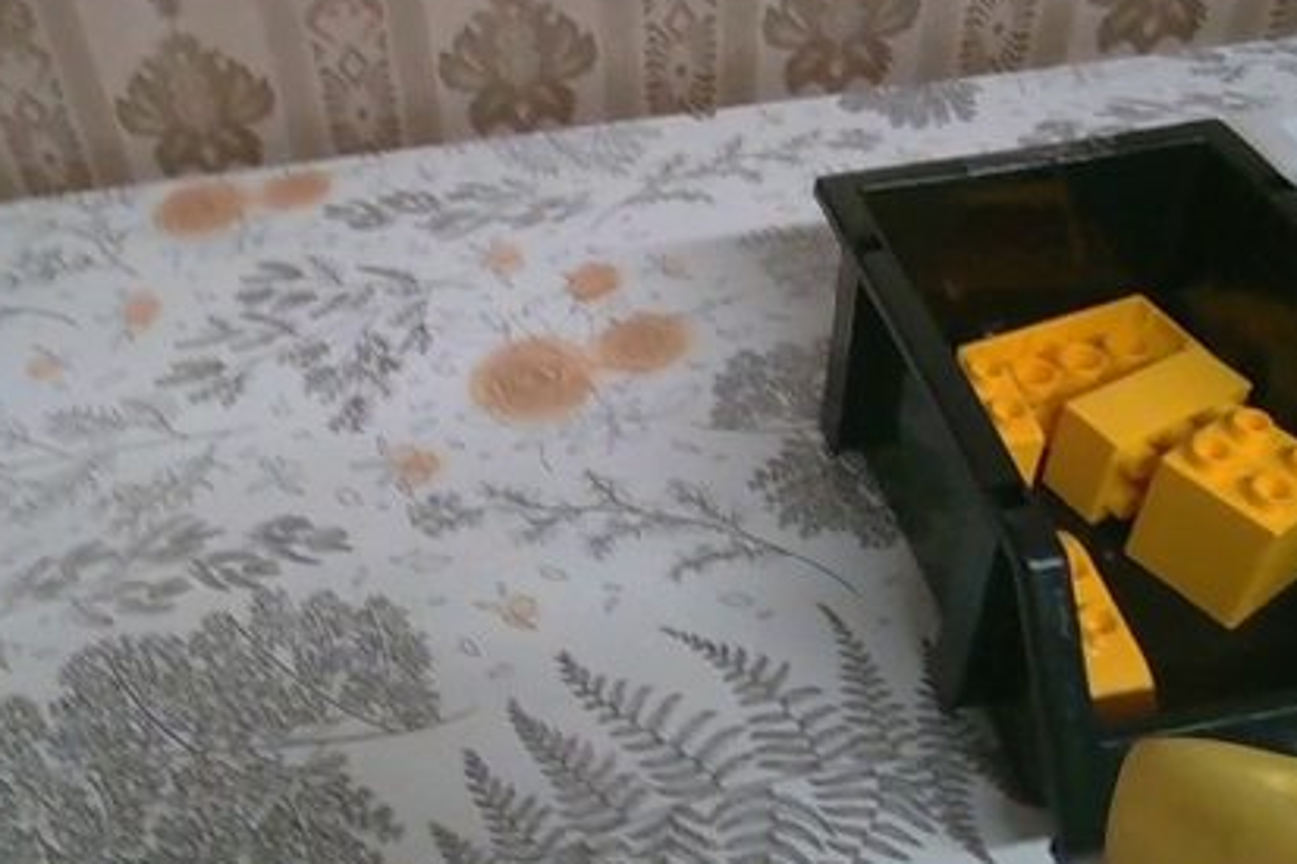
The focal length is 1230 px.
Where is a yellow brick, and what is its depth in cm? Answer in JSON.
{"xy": [1242, 504], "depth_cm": 29.4}
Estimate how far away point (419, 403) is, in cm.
41.3
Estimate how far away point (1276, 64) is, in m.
0.507
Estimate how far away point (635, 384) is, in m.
0.408
